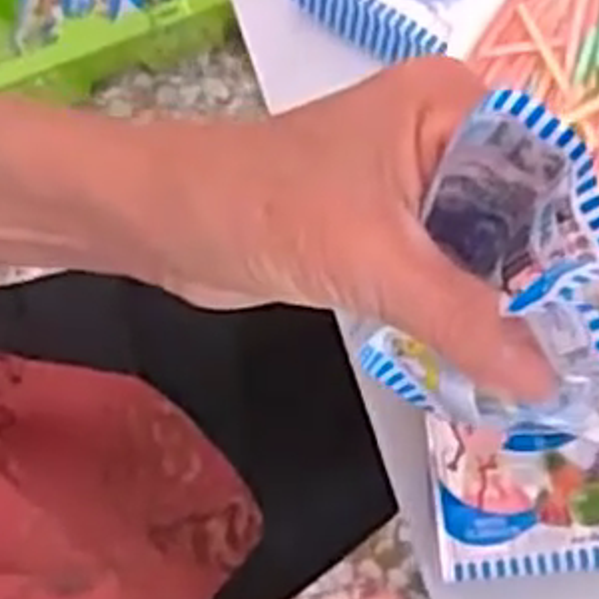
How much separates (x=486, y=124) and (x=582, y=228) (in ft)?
0.109

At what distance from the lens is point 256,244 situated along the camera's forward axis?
12.26 inches

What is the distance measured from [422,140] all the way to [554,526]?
14.8 centimetres

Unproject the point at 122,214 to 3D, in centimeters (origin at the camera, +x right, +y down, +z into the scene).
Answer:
(-4.4, -2.1, 32.6)

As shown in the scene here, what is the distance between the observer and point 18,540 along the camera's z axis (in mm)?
365

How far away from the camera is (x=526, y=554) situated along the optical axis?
39.0 centimetres

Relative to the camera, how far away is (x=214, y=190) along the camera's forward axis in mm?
314

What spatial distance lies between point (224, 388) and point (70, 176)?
245 mm

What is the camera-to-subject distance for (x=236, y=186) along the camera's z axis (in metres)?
0.312

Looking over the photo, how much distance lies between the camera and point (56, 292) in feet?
2.005

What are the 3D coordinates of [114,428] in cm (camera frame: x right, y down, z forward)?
(-7.4, 5.2, 52.2)

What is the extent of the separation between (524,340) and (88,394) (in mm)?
265

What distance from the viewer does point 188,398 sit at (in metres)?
0.563

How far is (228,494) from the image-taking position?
56.5 centimetres

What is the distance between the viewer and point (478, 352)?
0.301 m

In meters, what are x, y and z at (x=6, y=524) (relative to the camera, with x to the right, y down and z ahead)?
(-0.082, 0.063, 0.364)
